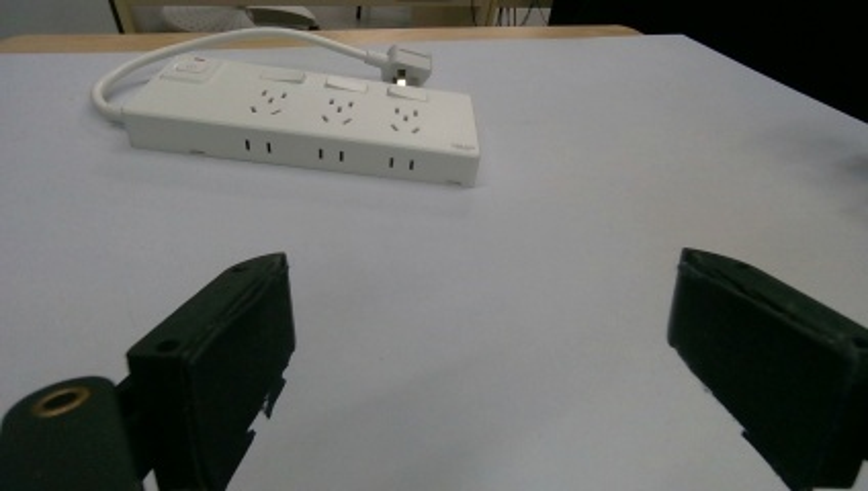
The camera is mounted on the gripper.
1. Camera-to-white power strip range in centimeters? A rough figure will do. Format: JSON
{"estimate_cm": 27}
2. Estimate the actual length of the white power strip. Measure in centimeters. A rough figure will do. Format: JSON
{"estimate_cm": 21}
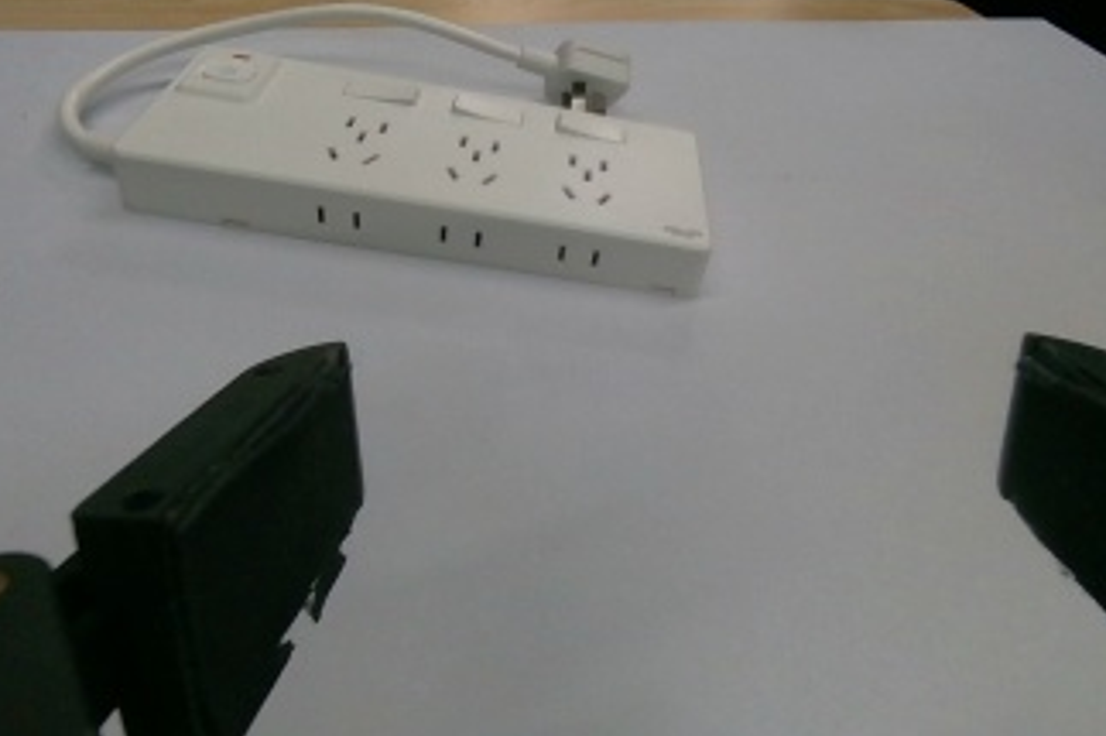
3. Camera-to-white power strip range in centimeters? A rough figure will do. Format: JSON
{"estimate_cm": 27}
